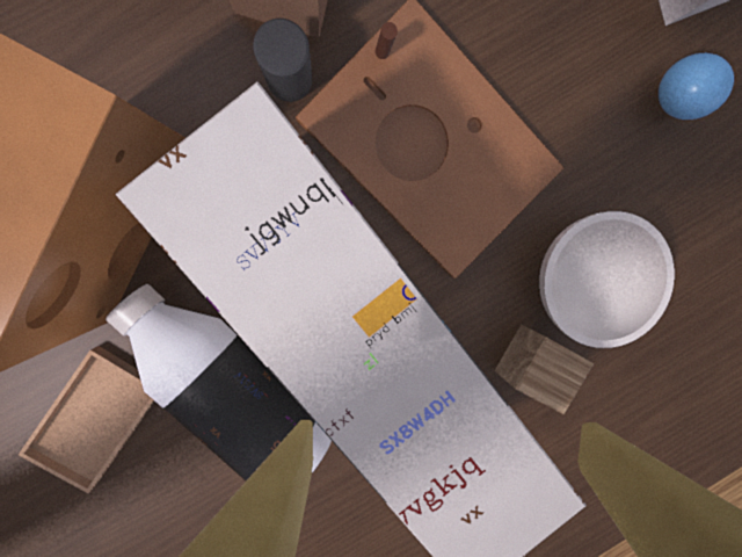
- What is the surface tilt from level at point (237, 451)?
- ~19 deg.
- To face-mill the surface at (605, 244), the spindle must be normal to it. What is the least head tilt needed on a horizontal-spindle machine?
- ~49 deg.
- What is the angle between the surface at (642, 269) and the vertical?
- ~33 deg.
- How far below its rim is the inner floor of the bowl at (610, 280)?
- ~3 centimeters.
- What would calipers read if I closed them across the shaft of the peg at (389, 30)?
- ~1 centimeter.
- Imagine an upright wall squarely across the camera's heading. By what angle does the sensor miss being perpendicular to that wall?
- ~9 deg.
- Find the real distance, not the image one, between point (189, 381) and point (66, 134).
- ~13 centimeters.
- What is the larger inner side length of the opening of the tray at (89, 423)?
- ~8 centimeters.
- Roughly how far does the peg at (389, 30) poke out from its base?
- ~3 centimeters.
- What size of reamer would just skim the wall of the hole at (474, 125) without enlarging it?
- ~1 centimeter.
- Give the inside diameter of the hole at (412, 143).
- ~5 centimeters.
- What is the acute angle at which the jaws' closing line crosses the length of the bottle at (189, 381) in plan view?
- ~46 deg.
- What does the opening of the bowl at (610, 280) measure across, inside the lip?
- ~8 centimeters.
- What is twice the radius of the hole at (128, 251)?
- ~4 centimeters.
